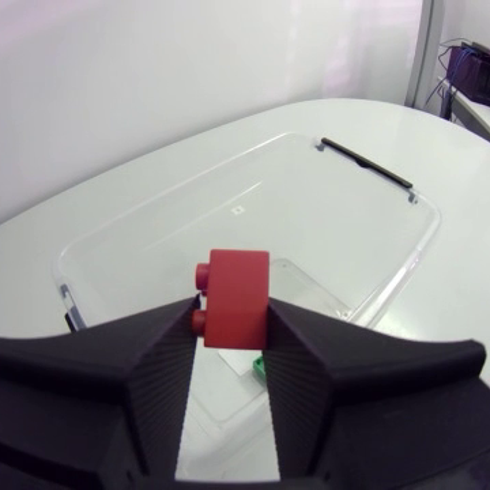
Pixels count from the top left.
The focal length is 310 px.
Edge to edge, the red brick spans 2.2 cm.
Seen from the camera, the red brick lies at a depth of 10.1 cm.
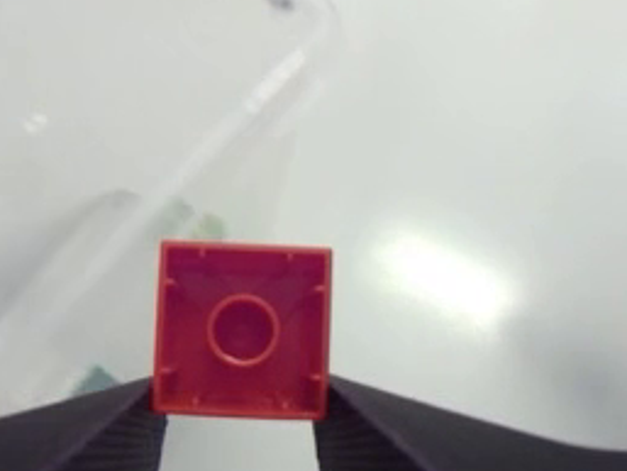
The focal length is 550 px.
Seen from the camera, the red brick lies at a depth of 10.3 cm.
